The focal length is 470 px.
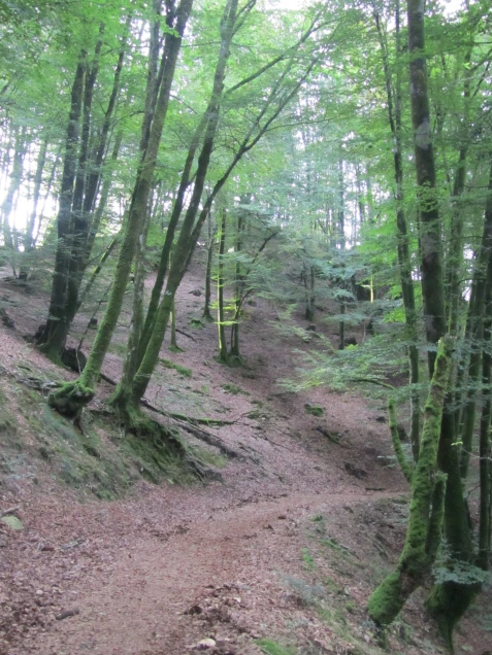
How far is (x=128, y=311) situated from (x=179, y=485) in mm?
8379

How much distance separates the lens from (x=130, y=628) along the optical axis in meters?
3.98

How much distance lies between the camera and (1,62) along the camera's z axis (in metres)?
5.53

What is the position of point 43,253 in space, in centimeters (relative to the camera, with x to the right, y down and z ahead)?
(-562, -205, 1342)

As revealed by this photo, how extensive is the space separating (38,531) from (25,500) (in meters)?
0.80

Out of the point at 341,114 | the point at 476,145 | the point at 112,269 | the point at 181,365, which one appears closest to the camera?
the point at 476,145

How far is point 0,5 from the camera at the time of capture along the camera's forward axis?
4610mm

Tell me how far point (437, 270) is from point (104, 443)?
6956 mm

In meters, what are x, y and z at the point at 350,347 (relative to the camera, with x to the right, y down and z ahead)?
(2.57, 0.50, 11.61)

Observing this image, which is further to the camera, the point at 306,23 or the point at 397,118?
the point at 306,23

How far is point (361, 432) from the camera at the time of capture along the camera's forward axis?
731 inches

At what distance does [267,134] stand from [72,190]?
5.22 m

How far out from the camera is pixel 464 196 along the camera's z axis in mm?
6753

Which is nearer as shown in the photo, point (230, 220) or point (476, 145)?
point (476, 145)

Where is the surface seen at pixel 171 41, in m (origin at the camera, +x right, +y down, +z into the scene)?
(-1.56, -6.04, 10.11)

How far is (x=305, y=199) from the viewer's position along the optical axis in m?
21.6

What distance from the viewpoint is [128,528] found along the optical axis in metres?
7.03

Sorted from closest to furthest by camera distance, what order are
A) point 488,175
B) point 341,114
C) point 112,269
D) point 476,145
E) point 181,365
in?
point 476,145, point 488,175, point 341,114, point 112,269, point 181,365

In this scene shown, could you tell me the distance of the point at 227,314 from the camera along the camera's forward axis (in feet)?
75.1

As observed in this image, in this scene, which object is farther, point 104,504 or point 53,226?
point 53,226

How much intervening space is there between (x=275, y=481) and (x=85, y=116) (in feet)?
34.4

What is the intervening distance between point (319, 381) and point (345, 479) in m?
3.81

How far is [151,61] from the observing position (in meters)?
10.4
